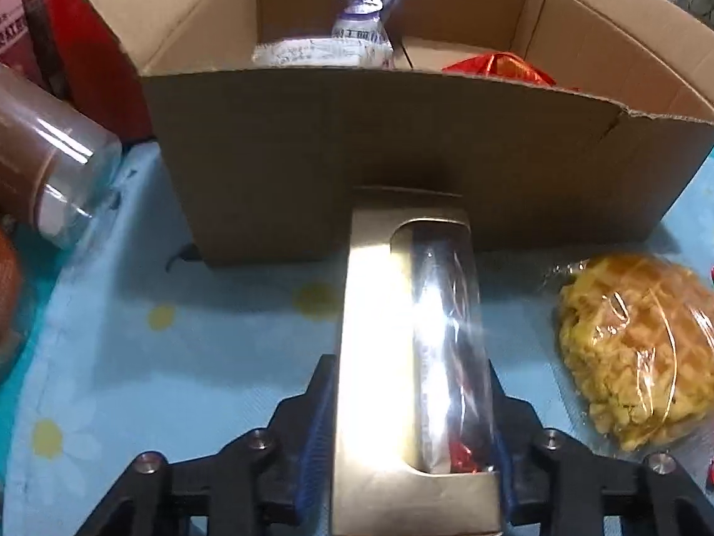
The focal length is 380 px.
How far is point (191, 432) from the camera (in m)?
0.10
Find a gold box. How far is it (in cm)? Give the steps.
Pixel: (403, 375)
Edges: (338, 369), (487, 372)
Span in the image = sqrt((487 - 338)**2 + (372 - 369)**2) = 149 px
True span ~ 3.6 cm
Distance = focal length * true span / span in the image = 380 * 3.6 / 149 = 9.2 cm
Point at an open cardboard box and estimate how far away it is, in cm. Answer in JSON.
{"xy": [403, 156], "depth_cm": 11.1}
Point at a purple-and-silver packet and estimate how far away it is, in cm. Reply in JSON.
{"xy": [365, 12], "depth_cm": 21.6}
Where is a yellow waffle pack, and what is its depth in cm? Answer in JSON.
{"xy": [646, 344], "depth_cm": 11.5}
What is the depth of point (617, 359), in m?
0.12
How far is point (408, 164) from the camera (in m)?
0.11
